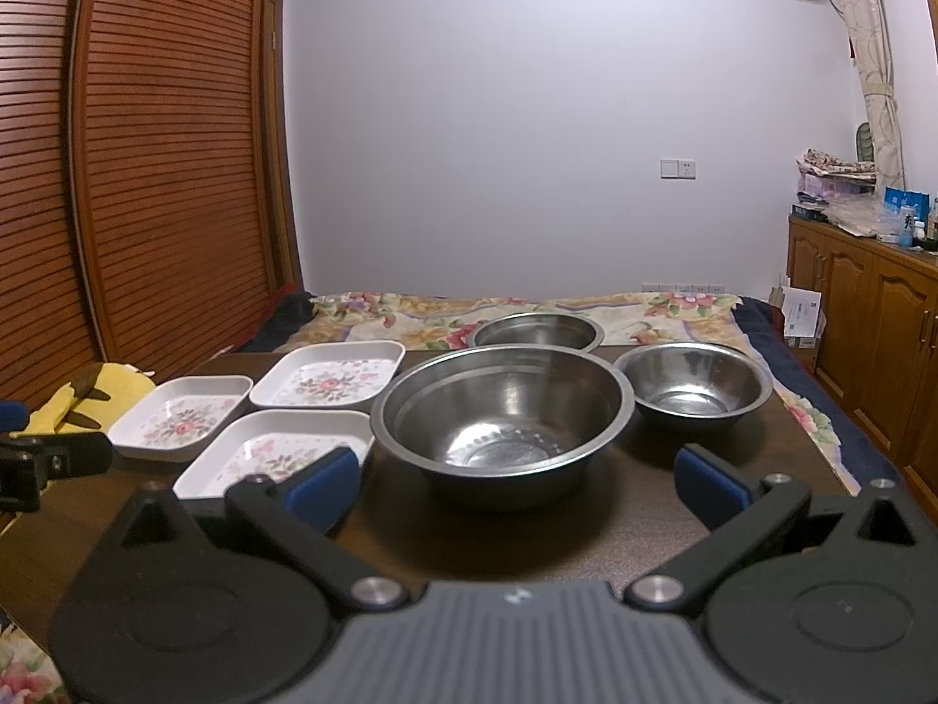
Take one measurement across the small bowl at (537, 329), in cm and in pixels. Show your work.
Real size ≈ 13.0 cm
Edge pixels: (478, 327), (603, 333)
Size in pixels = sqrt((603 - 478)^2 + (333 - 327)^2) = 125 px
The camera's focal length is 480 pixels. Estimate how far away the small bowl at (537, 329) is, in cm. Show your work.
Depth = focal length * real size / size in pixels = 480 * 13.0 / 125 = 49.9 cm
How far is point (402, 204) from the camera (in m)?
2.30
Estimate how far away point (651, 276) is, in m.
2.32
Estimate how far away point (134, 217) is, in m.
0.82
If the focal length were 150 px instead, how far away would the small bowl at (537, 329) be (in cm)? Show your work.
Depth = focal length * real size / size in pixels = 150 * 13.0 / 125 = 15.6 cm
